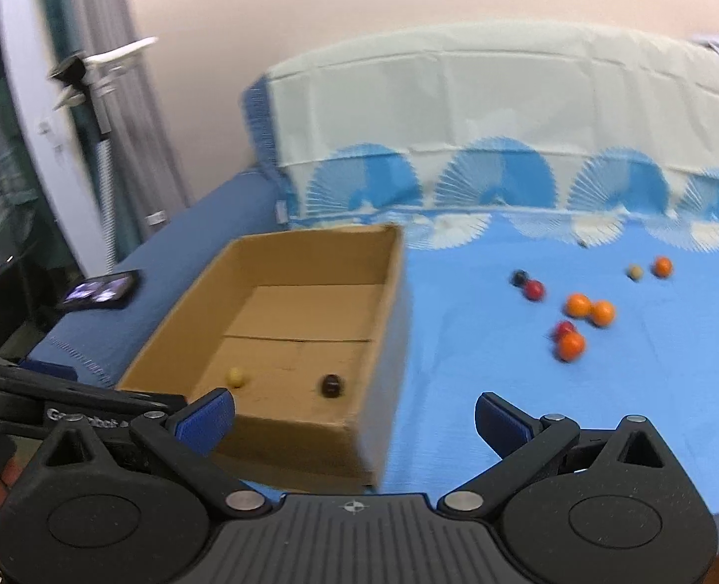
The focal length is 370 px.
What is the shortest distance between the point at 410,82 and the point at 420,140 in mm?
130

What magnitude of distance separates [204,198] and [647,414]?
880 mm

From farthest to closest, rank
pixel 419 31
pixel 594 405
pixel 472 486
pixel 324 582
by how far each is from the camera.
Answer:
pixel 419 31 > pixel 594 405 > pixel 472 486 > pixel 324 582

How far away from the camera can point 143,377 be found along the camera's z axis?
1.243 feet

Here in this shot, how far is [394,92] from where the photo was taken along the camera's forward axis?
27.68 inches

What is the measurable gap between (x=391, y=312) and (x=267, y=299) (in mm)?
288

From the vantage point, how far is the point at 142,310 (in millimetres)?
452

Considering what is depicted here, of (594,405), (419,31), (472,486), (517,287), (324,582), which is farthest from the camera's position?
(419,31)

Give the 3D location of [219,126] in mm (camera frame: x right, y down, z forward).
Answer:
(-430, -517, 1015)

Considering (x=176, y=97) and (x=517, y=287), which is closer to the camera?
(x=517, y=287)

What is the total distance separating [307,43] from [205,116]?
40.6cm

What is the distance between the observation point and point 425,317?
21.65 inches

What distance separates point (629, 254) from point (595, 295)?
0.160m

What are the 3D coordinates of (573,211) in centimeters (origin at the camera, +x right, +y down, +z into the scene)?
(46.8, -17.9, 70.4)

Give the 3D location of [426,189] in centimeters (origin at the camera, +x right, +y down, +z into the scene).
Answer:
(14.3, -22.0, 77.1)

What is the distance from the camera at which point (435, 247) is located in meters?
0.696

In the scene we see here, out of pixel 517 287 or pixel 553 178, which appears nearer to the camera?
pixel 517 287

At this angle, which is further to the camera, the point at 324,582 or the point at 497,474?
the point at 497,474

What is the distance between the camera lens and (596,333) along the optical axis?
441 mm

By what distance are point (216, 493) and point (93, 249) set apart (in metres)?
1.327

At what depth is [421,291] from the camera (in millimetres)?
605

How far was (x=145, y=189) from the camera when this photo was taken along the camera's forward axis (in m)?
0.889

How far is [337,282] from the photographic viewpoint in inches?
23.86
